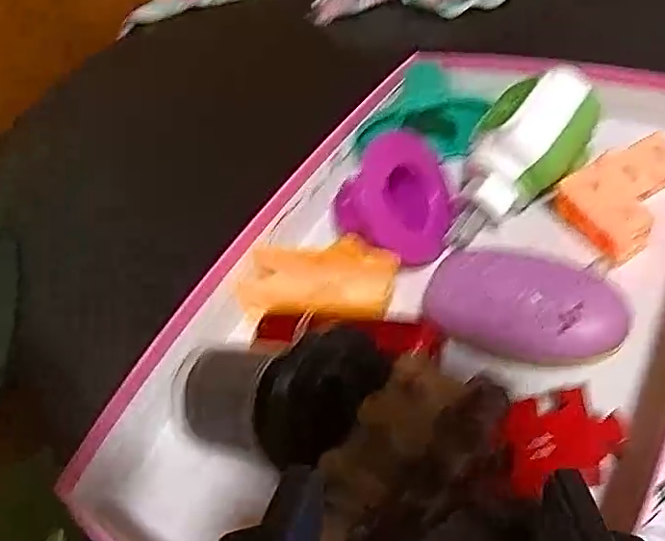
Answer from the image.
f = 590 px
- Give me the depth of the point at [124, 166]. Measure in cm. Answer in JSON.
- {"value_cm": 43.5}
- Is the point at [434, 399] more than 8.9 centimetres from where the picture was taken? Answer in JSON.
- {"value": true}
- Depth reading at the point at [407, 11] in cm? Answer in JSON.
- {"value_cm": 45.1}
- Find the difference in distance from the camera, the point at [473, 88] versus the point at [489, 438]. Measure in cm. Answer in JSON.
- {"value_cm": 18.0}
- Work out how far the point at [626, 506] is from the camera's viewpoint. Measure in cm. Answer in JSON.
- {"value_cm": 14.3}
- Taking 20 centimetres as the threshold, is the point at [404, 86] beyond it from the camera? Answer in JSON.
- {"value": true}
